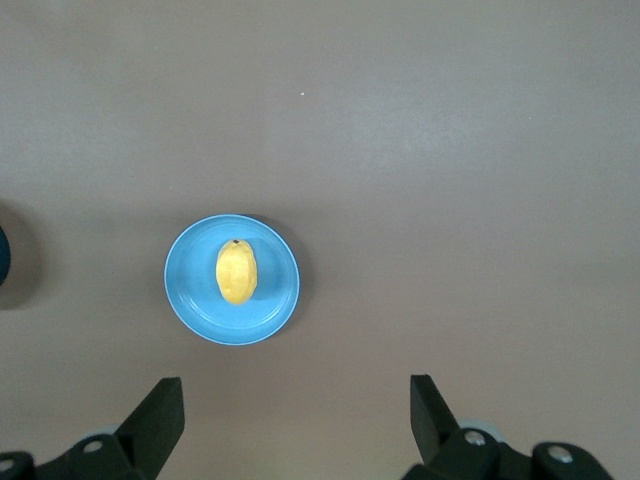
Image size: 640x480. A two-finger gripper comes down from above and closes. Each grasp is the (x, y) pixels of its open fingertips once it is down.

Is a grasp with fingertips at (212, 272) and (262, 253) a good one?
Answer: Yes

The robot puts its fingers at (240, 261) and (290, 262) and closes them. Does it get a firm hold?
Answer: No

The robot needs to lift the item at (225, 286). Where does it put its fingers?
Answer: [[214, 268], [265, 270]]

